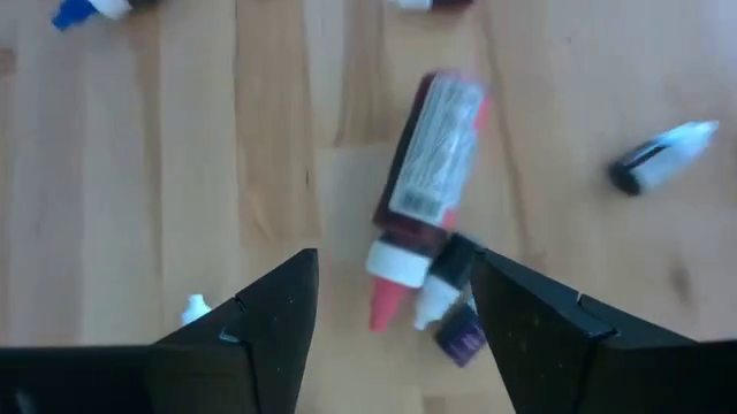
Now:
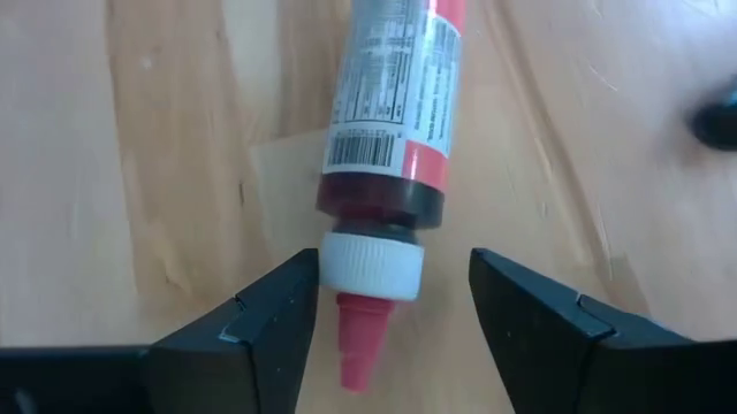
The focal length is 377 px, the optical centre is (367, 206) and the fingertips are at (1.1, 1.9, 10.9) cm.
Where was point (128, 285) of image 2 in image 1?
[234, 226]
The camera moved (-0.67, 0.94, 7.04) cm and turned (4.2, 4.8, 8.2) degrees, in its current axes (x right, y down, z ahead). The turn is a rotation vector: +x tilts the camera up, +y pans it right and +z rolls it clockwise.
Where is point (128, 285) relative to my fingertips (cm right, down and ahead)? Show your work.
In image 1: (234, 226)
Lens distortion: small
Without the rotation = (234, 226) rotated by (-4.2, -4.8, -8.2) degrees = (203, 277)
Disparity in x = 203 - 128 = 75 px
Pixels from centre = 203 - 367 = -164 px
Depth = (focal length · move right - pixels from centre · move ahead) / disparity = (377 · (-0.67) - (-164) · 7.04) / 75 = (-252.59 - (-1154.56)) / 75 = 901.97 / 75 = 12.0 cm
Right of the camera = (x - centre x) · depth / focal length = (128 - 367) · 12.0 / 377 = -7.6 cm
Down from the camera = (y - centre y) · depth / focal length = (285 - 206) · 12.0 / 377 = 2.5 cm
Offset = (right, down, depth) - fingertips = (-7.6, 2.5, 12.0) - (1.1, 1.9, 10.9) = (-8.7, 0.6, 1.1) cm
Between the fingers? no
